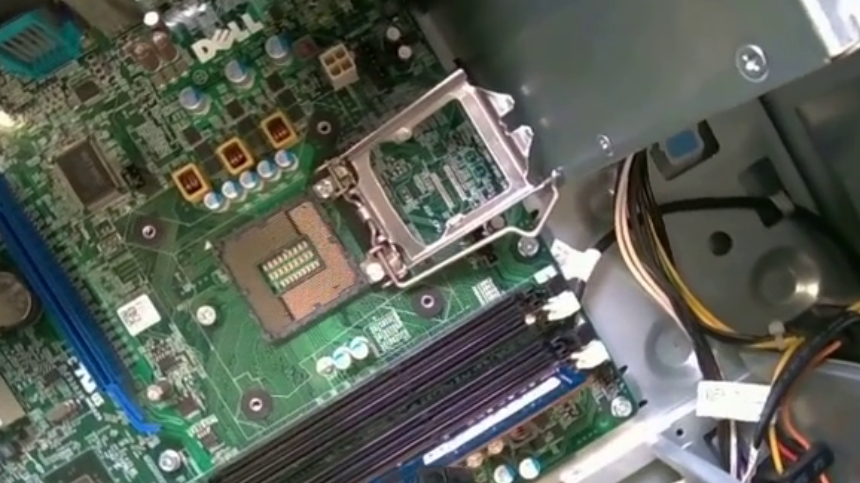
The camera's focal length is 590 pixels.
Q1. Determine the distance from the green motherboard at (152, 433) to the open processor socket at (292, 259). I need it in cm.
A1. 8.3 centimeters

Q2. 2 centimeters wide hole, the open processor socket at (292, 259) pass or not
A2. no

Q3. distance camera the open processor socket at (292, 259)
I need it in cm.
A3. 21.6 centimeters

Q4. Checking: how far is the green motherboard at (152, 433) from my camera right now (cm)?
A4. 21.7 centimeters

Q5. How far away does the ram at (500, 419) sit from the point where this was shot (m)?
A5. 0.195 meters

